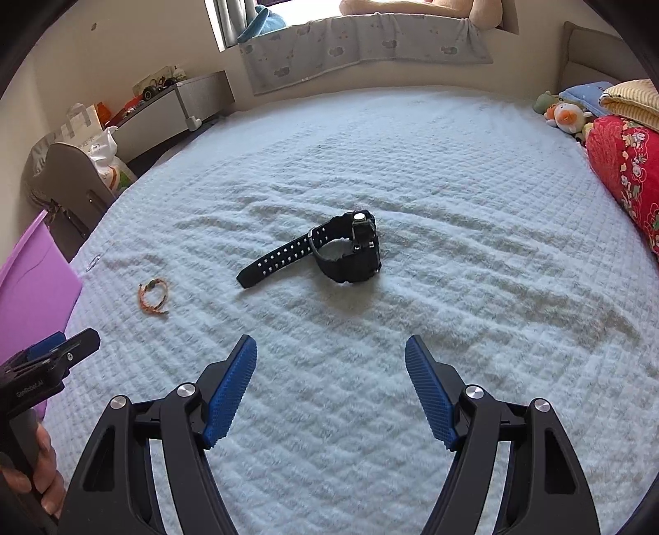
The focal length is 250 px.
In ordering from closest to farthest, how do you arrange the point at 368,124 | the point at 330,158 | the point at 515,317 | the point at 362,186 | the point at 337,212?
the point at 515,317, the point at 337,212, the point at 362,186, the point at 330,158, the point at 368,124

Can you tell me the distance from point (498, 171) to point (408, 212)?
20.5 centimetres

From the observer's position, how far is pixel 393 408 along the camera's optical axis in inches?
5.78

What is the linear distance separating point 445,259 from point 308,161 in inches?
11.73

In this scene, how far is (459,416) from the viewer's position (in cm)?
6.5

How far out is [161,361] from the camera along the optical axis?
0.195 metres

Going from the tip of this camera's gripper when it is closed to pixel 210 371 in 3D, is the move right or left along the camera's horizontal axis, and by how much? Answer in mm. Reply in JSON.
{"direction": "left", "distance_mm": 47}

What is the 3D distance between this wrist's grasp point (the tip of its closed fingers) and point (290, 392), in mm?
64

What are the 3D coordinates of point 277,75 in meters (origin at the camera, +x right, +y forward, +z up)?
(-0.252, 0.882, 0.968)

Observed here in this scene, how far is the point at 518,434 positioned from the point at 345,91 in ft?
3.781

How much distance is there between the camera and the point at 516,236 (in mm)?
218

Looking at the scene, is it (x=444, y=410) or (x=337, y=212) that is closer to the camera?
(x=444, y=410)

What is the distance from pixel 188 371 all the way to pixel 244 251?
143 millimetres

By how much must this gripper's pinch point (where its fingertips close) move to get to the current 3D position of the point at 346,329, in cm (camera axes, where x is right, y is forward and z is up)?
(1.0, 6.2, 0.0)

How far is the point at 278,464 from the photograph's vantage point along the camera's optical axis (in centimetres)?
13.3

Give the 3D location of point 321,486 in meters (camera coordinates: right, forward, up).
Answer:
(-0.006, 0.120, -0.129)

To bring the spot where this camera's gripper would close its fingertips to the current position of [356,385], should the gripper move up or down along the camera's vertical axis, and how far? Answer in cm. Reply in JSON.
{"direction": "down", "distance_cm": 3.5}

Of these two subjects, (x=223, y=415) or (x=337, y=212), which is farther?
(x=337, y=212)

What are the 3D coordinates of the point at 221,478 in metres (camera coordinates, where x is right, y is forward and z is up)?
(-0.077, 0.126, -0.140)

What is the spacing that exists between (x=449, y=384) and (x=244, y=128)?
90.9 centimetres

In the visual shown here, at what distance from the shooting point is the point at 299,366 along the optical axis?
17.7cm

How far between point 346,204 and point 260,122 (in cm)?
66.1

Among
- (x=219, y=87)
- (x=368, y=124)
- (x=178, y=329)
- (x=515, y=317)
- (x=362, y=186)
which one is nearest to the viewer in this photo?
(x=515, y=317)

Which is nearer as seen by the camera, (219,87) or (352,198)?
(352,198)

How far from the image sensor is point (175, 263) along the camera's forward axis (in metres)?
0.289

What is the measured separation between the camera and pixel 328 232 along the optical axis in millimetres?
244

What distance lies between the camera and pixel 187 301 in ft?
0.789
